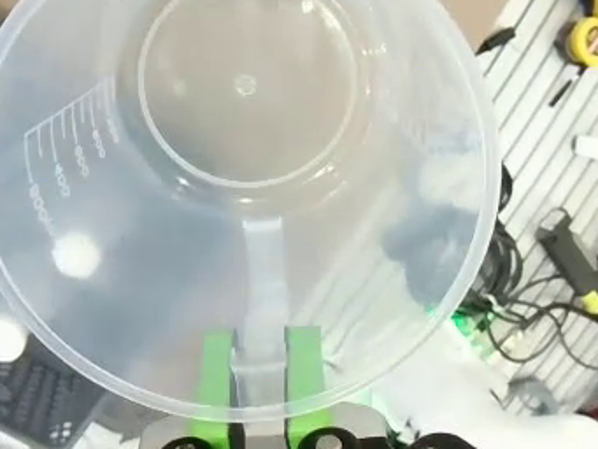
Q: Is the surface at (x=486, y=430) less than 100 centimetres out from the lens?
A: yes
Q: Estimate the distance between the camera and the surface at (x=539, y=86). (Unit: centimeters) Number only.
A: 78.7
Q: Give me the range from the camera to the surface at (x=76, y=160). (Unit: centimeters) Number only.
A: 13.8
